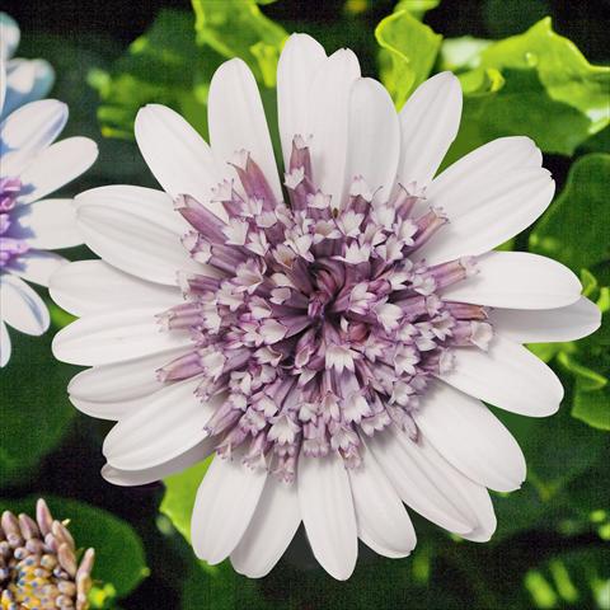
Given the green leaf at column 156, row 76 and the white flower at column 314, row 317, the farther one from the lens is the green leaf.
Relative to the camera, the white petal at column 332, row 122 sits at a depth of 15.6 cm.
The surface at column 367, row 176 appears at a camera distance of 15.7 cm.
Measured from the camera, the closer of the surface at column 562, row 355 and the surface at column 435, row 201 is the surface at column 435, row 201.
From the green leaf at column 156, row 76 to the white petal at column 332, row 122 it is 5.2 cm.
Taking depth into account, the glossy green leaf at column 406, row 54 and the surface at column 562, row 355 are 4.3 cm apart.
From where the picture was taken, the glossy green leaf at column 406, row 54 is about 18.4 cm away.
